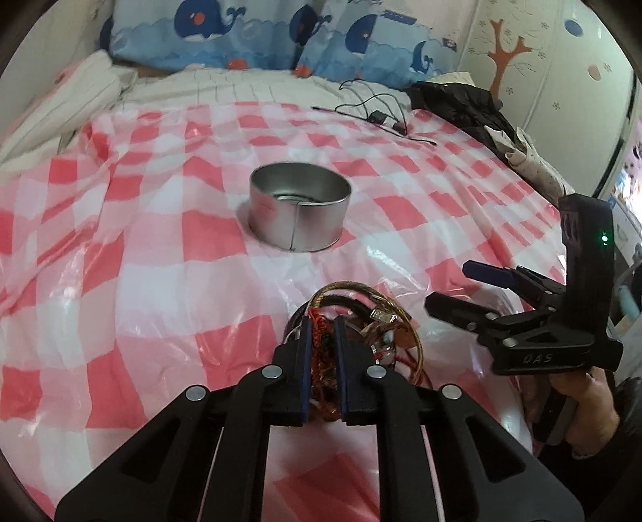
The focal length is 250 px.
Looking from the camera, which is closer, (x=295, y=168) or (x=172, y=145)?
(x=295, y=168)

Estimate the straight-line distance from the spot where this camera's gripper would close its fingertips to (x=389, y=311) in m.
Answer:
0.05

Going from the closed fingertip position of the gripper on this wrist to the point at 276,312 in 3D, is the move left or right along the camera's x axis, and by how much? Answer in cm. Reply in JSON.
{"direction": "left", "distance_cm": 3.0}

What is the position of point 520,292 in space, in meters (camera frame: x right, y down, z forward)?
(0.180, 0.027, 0.167)

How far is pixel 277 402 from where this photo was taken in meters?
0.07

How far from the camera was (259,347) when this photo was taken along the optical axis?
0.15 meters

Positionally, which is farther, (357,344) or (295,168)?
(295,168)

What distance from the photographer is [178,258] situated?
0.548 ft

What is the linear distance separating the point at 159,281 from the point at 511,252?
399mm

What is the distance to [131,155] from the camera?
0.27 metres

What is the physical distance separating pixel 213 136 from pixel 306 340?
1.366 ft

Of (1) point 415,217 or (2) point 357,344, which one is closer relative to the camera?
(2) point 357,344

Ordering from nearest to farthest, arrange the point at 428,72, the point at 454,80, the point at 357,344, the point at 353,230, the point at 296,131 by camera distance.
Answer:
the point at 357,344 < the point at 353,230 < the point at 296,131 < the point at 454,80 < the point at 428,72

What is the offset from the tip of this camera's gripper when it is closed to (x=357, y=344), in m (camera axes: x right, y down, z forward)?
(0.016, -0.001, -0.035)

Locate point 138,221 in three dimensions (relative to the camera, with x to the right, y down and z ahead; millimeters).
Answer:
(-155, -35, 169)

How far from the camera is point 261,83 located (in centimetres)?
62.7

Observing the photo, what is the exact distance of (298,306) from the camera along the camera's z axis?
7.16 inches

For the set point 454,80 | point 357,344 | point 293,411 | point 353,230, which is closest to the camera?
point 293,411

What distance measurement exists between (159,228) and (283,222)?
108mm

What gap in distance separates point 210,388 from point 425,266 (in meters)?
0.23

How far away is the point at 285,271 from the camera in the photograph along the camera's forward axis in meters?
0.20

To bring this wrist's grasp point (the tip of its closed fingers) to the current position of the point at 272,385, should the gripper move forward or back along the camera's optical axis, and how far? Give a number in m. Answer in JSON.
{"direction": "back", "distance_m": 0.059}

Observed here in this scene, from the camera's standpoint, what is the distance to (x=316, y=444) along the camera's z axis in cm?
10.9

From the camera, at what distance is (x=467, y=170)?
0.52m

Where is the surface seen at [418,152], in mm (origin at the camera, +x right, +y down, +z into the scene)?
(215, -238, 470)

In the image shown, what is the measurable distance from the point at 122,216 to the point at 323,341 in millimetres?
212

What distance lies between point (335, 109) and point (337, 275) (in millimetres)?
639
